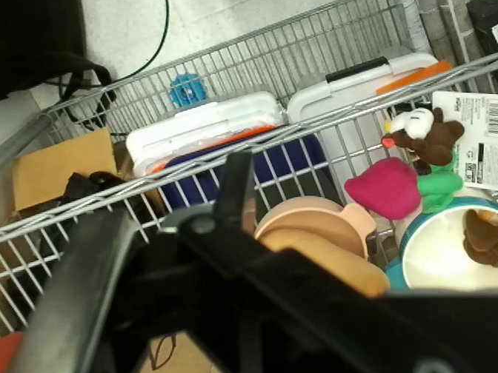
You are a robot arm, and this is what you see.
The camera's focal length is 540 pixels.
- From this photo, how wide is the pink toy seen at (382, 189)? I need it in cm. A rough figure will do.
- I'd say 6 centimetres.
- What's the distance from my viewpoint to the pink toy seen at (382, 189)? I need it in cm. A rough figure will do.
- Around 55 centimetres.
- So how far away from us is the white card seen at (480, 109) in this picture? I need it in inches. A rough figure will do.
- The depth is 21 inches.
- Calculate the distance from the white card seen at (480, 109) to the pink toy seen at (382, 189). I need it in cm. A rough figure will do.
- About 12 centimetres.
